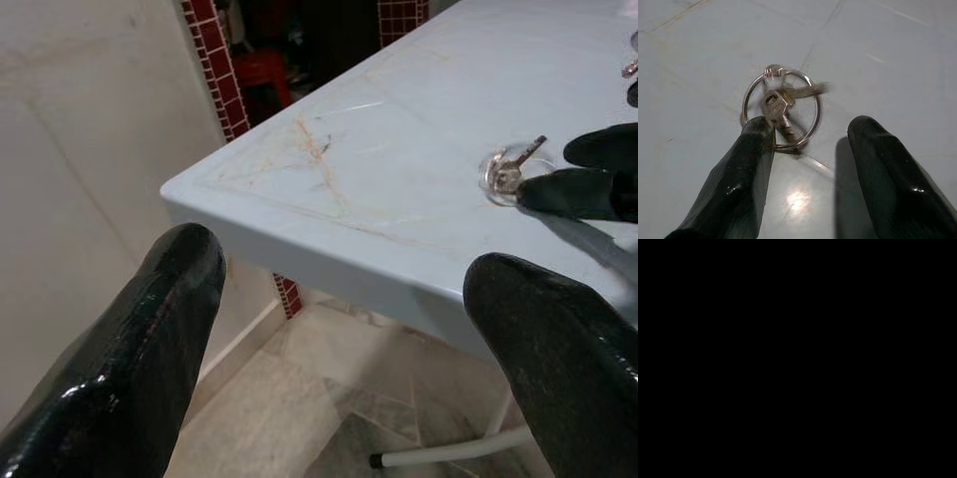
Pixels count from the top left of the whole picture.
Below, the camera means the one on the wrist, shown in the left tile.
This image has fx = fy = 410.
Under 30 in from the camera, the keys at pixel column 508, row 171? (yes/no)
Yes.
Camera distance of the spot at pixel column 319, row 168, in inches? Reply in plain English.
The camera is separated from the spot at pixel column 319, row 168 by 13.7 in.
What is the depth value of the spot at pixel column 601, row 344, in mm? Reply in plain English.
From the viewpoint of this photo, the spot at pixel column 601, row 344 is 61 mm away.
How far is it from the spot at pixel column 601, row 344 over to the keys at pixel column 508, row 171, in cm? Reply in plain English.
The segment joining the spot at pixel column 601, row 344 and the keys at pixel column 508, row 171 has a length of 25.2 cm.
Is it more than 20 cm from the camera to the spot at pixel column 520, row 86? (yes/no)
Yes.
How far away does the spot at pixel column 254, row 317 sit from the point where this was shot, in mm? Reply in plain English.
The camera is separated from the spot at pixel column 254, row 317 by 1055 mm.
